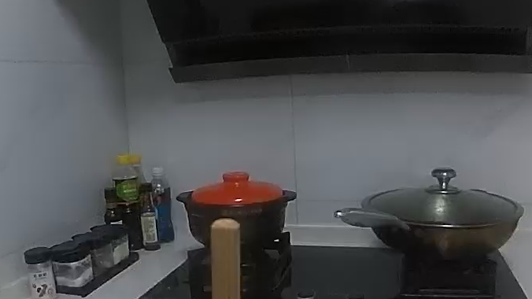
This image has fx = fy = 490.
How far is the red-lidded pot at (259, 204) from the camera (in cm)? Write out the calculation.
Actual size ≈ 20.4 cm
Opposite edges: (184, 206), (285, 210)
Size in pixels = √((285 − 184)² + (210 − 206)²) = 101 px
Distance = focal length × actual size / size in pixels = 490 × 20.4 / 101 = 99.0 cm
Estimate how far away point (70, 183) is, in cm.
110.3
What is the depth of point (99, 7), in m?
1.179
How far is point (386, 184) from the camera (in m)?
1.152
